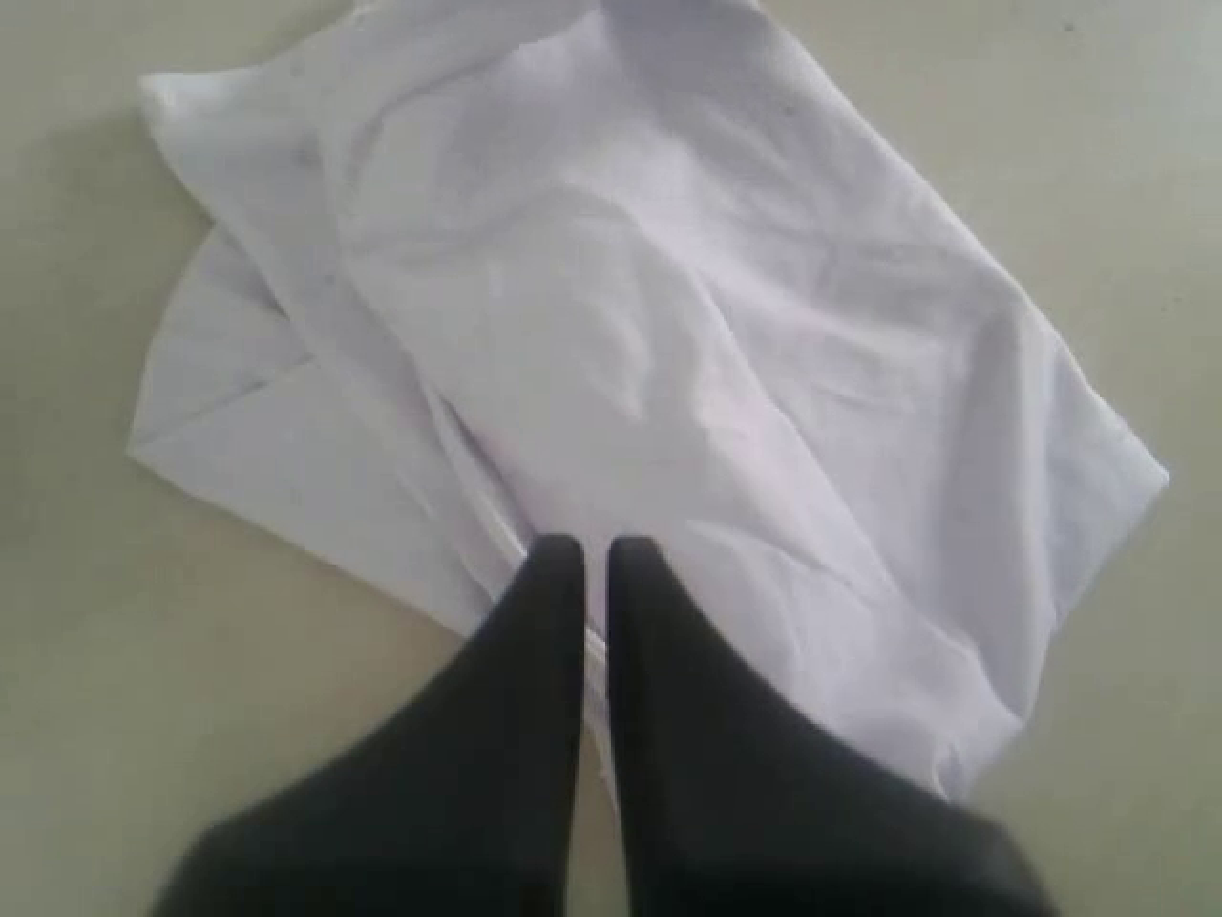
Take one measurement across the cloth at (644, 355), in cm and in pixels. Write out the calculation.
True size ≈ 35.4 cm
Endpoints: (192, 75), (1062, 615)
Size in pixels = √((1062 - 192)² + (615 - 75)²) = 1024 px
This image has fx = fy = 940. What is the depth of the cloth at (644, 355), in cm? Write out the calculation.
Depth = focal length · true size / size in pixels = 940 · 35.4 / 1024 = 32.5 cm
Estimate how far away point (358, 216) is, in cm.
32.8
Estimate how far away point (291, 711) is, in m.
0.285
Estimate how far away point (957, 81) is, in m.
0.370
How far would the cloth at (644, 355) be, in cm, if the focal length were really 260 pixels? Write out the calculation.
Depth = focal length · true size / size in pixels = 260 · 35.4 / 1024 = 9.0 cm
